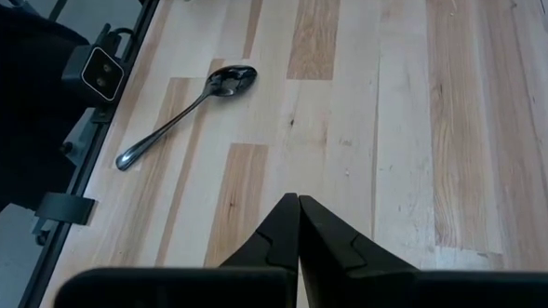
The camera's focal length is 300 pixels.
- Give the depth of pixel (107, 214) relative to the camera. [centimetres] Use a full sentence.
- Pixel (107, 214) sits 28.0 cm from the camera.
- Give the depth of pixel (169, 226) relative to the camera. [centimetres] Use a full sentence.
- Pixel (169, 226) sits 26.5 cm from the camera.
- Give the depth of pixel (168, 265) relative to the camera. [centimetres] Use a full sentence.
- Pixel (168, 265) sits 25.2 cm from the camera.
